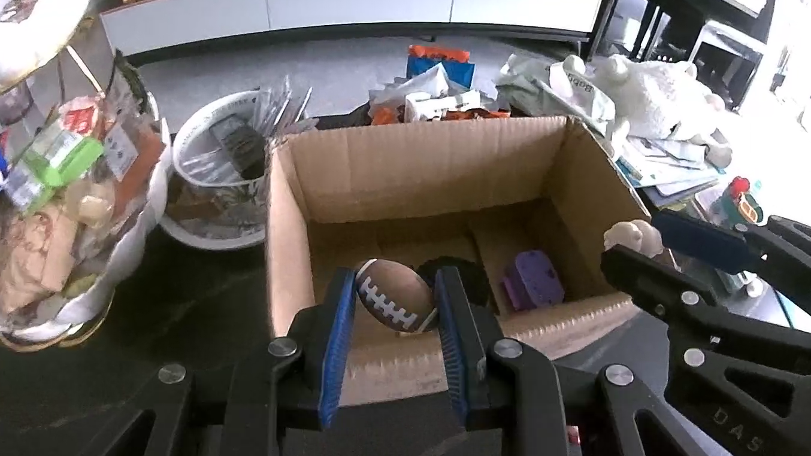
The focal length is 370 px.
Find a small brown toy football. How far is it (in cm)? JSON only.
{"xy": [395, 295], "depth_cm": 10.8}
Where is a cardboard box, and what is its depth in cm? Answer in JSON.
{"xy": [484, 192], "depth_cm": 27.7}
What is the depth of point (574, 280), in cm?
28.3
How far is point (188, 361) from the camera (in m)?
0.260
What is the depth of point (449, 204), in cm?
27.6
